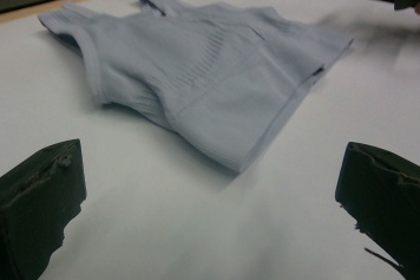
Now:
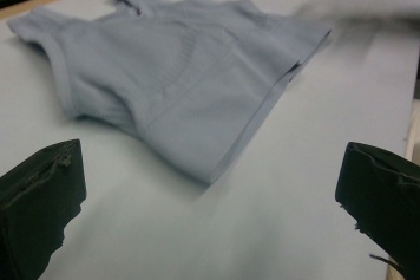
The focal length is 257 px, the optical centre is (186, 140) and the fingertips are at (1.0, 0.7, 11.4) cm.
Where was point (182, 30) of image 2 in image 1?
[209, 28]
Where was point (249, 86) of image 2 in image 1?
[275, 85]
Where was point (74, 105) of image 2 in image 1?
[104, 92]
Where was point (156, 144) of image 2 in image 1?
[185, 132]
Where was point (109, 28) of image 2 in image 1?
[138, 23]
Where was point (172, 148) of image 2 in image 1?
[202, 136]
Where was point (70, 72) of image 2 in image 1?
[101, 60]
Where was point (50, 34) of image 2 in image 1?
[81, 26]
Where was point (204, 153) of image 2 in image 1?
[233, 143]
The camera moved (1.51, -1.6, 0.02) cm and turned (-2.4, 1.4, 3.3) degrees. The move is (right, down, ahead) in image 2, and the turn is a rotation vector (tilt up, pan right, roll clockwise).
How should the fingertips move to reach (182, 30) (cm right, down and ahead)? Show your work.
Match in image 1: (209, 28)
Lens distortion: small
Without the rotation = (209, 28) rotated by (2.4, -1.4, -3.3) degrees = (196, 14)
Disparity in y = 14 − 30 = -16 px
Pixels from centre = 14 − 140 = -126 px
Depth = (focal length × move down − pixels from centre × move ahead) ÷ disparity = (257 × (-1.6) − (-126) × 0.02) ÷ (-16) = (-411.2 − (-2.52)) ÷ (-16) = -408.68 ÷ (-16) = 25.5 cm
Right of the camera = (x − centre x) × depth ÷ focal length = (182 − 186) × 25.5 ÷ 257 = -0.4 cm
Down from the camera = (y − centre y) × depth ÷ focal length = (30 − 140) × 25.5 ÷ 257 = -10.9 cm
Offset = (right, down, depth) − fingertips = (-0.4, -10.9, 25.5) − (1.0, 0.7, 11.4) = (-1.4, -11.6, 14.1) cm
Between the fingers? no
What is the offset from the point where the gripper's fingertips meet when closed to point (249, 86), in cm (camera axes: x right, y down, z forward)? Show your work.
Match in image 1: (275, 85)
Lens distortion: small
Without the rotation = (275, 85) rotated by (2.4, -1.4, -3.3) degrees = (265, 69)
Disparity in y = 69 − 86 = -17 px
Pixels from centre = 69 − 140 = -71 px
Depth = (focal length × move down − pixels from centre × move ahead) ÷ disparity = (257 × (-1.6) − (-71) × 0.02) ÷ (-17) = (-411.2 − (-1.42)) ÷ (-17) = -409.78 ÷ (-17) = 24.1 cm
Right of the camera = (x − centre x) × depth ÷ focal length = (249 − 186) × 24.1 ÷ 257 = 5.9 cm
Down from the camera = (y − centre y) × depth ÷ focal length = (86 − 140) × 24.1 ÷ 257 = -5.1 cm
Offset = (right, down, depth) − fingertips = (5.9, -5.1, 24.1) − (1.0, 0.7, 11.4) = (4.9, -5.8, 12.7) cm
Between the fingers? no
